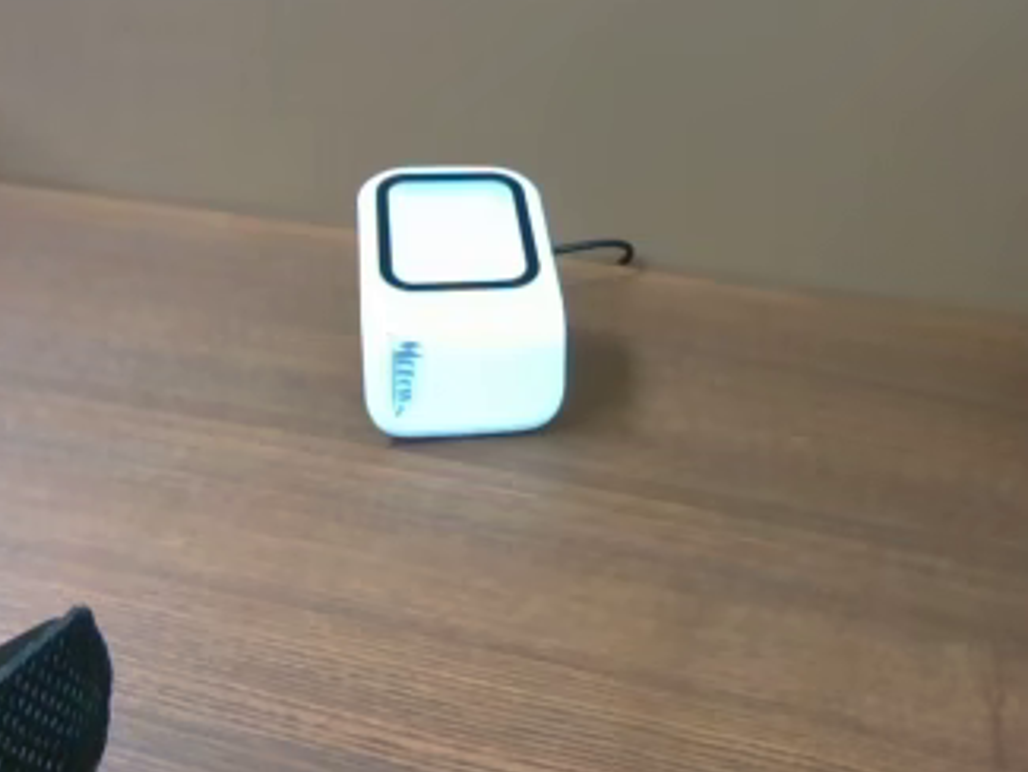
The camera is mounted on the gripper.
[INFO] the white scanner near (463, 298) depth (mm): 449
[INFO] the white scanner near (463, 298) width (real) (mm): 88
